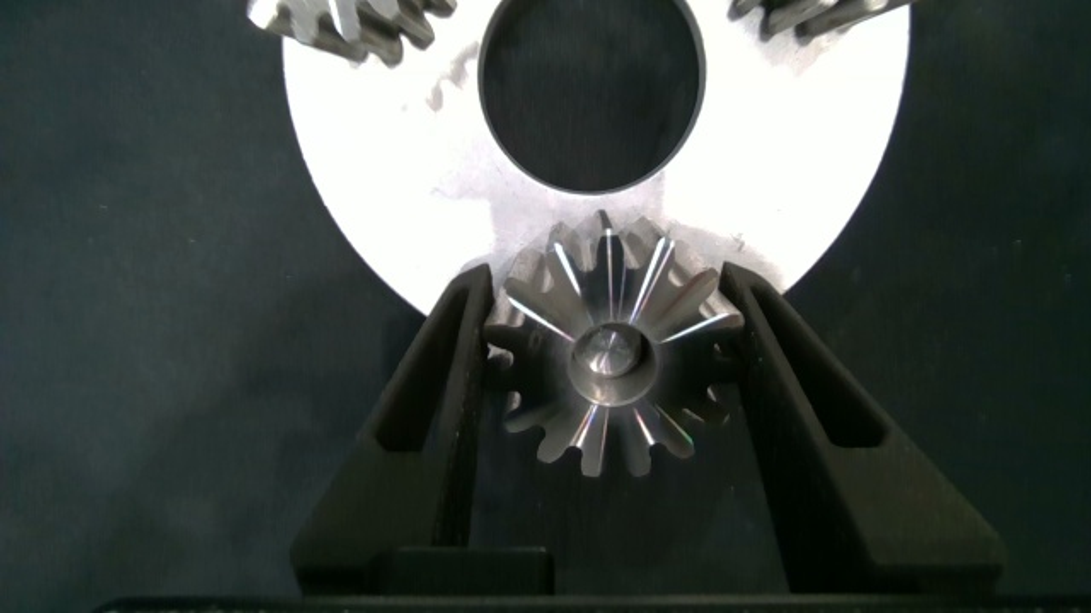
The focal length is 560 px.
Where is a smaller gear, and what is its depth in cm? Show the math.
Location: (616, 322)
Edge pixels: (488, 321), (732, 370)
Size in pixels = sqrt((732 - 488)^2 + (370 - 321)^2) = 249 px
Physical size ≈ 4.7 cm
Depth = focal length * physical size / size in pixels = 560 * 4.7 / 249 = 10.6 cm
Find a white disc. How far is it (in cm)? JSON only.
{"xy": [756, 193], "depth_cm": 12.6}
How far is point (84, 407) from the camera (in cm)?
15.9
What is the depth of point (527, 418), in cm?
10.9
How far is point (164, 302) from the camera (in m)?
0.15
